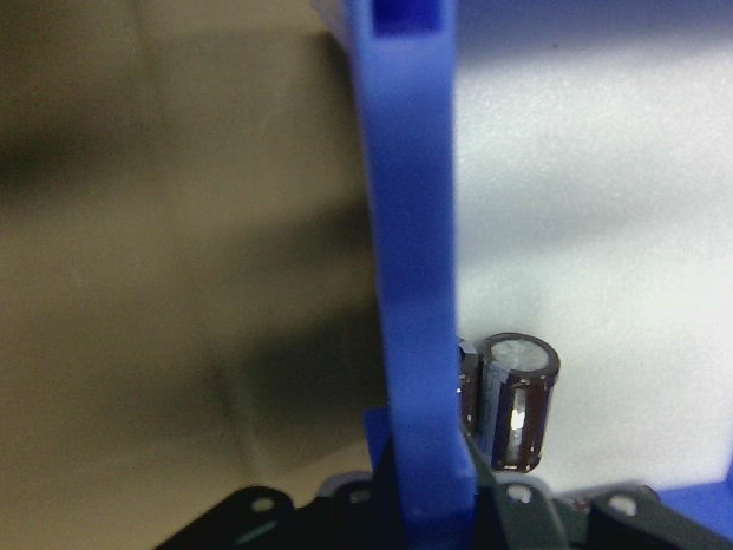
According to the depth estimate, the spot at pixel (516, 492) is 11.2 cm from the camera.
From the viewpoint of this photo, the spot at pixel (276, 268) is 27.2 cm away.
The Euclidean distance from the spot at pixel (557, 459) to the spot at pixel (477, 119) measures 22.5 cm.
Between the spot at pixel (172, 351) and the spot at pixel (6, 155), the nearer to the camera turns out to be the spot at pixel (6, 155).
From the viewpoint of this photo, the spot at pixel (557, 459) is 34.4 cm away.
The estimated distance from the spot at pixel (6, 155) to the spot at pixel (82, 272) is 5.7 cm.
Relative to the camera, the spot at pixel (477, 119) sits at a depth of 24.0 cm.
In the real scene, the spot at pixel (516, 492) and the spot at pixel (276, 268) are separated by 18.3 cm, point to point.
